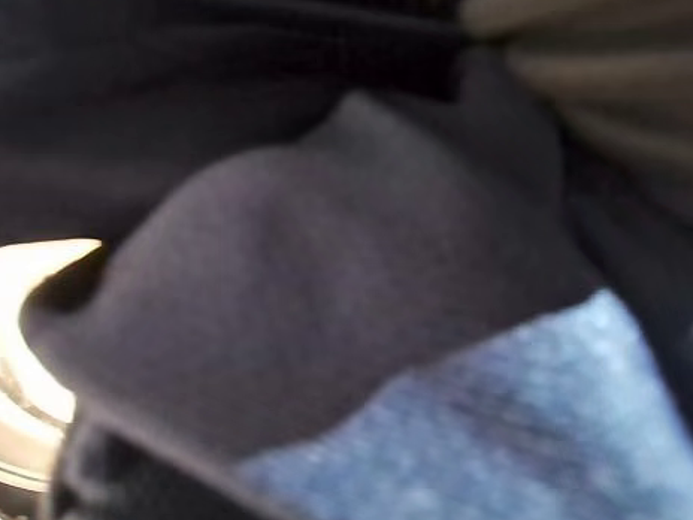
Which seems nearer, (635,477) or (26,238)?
(635,477)

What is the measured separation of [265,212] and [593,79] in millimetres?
46

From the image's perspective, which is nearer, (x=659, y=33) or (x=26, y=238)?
(x=659, y=33)

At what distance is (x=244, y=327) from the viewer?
61mm

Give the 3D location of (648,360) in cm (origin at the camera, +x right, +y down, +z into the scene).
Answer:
(4.0, 1.3, 5.9)

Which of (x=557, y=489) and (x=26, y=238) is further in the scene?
(x=26, y=238)

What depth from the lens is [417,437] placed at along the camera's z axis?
0.181ft

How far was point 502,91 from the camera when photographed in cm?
6.7

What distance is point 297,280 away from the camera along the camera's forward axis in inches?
2.46

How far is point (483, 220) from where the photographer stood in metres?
0.061

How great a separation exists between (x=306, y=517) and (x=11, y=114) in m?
0.072

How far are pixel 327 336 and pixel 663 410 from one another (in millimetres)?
44

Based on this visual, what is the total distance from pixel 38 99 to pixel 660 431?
3.89 inches

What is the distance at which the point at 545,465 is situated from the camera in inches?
2.08

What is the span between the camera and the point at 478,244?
0.060 meters

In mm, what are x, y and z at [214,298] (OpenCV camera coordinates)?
(-17, 5, 62)

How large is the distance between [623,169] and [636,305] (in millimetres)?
20

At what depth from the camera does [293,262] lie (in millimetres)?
63

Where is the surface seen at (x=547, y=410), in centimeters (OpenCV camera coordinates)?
(2.4, 1.8, 5.4)

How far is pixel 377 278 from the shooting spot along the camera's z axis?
6.0 centimetres
